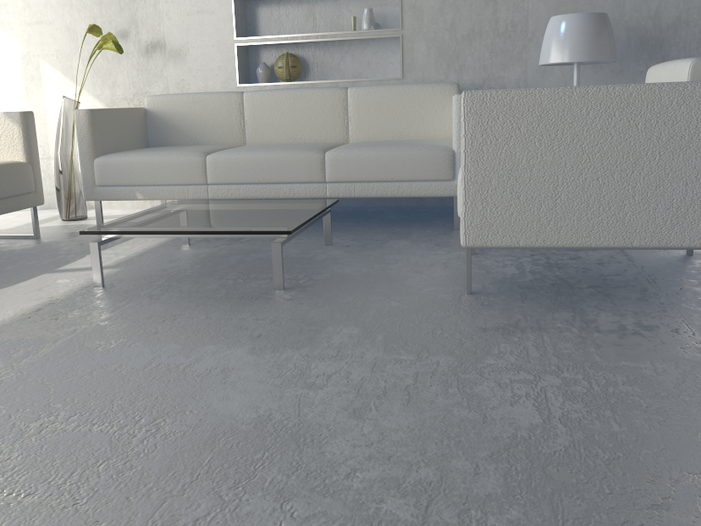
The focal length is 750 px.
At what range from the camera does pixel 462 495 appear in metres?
1.11

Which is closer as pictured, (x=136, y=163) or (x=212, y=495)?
(x=212, y=495)

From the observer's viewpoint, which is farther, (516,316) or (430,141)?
(430,141)

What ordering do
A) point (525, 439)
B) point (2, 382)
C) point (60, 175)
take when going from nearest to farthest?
point (525, 439) < point (2, 382) < point (60, 175)

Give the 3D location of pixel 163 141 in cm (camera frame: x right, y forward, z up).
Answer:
(-103, 413, 67)

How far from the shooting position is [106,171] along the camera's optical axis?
3576mm

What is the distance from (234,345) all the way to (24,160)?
2.12 metres

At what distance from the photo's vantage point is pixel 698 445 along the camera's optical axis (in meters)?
1.26

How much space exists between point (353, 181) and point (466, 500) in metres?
2.39

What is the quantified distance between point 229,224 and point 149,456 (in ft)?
4.34

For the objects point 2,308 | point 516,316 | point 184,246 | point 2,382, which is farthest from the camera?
point 184,246

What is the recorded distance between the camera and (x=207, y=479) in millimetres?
1178

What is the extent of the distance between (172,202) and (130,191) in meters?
0.55

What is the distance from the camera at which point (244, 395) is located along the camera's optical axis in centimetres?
152

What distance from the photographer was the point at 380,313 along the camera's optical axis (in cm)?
208

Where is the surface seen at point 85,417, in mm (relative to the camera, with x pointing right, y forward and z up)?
(-513, 1434, -298)

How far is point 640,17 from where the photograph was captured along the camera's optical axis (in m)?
3.80

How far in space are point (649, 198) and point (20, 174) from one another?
2645mm

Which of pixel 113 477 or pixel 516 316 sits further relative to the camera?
pixel 516 316

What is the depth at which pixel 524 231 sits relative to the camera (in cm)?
212

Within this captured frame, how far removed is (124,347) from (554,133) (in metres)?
1.26

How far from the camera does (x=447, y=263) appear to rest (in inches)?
106

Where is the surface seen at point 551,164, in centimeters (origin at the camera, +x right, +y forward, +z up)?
(55, 207, 27)
